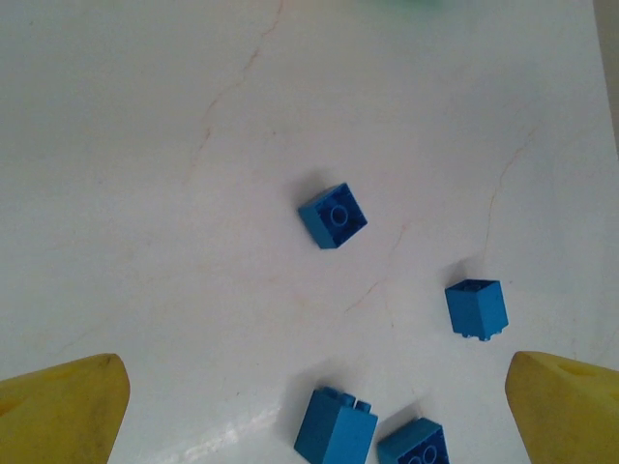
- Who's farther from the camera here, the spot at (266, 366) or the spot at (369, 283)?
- the spot at (369, 283)
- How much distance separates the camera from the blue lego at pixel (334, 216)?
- 25.1 cm
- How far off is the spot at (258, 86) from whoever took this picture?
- 24.5 cm
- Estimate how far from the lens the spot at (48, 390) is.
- 7.2 cm
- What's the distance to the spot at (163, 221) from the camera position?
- 21.0 cm
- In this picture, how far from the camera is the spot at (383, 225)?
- 29.0 cm
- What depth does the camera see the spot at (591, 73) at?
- 48.4 cm
